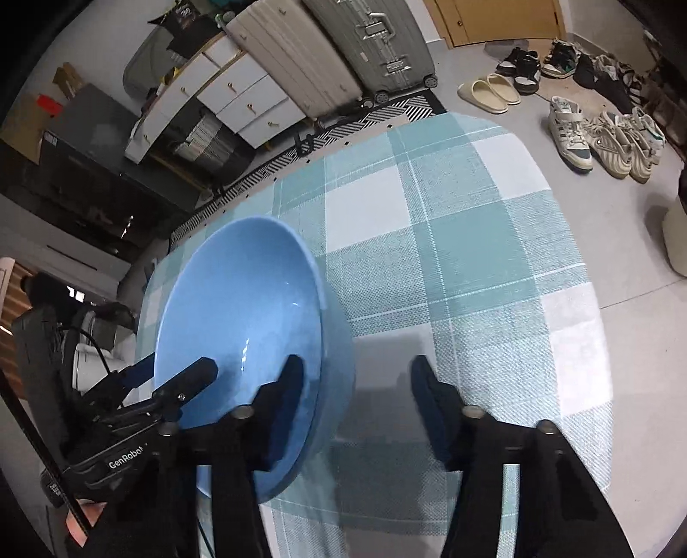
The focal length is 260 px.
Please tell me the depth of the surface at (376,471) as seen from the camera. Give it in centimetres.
About 15.0 centimetres
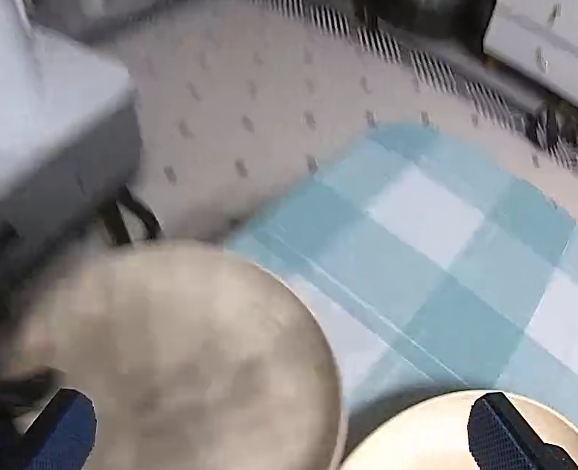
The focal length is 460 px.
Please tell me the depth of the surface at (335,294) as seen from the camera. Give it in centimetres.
About 28.9 centimetres
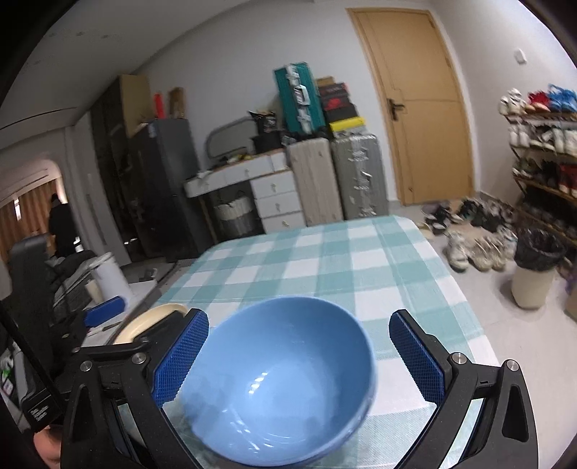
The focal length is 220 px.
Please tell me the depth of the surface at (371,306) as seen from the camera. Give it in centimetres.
About 33.0 centimetres
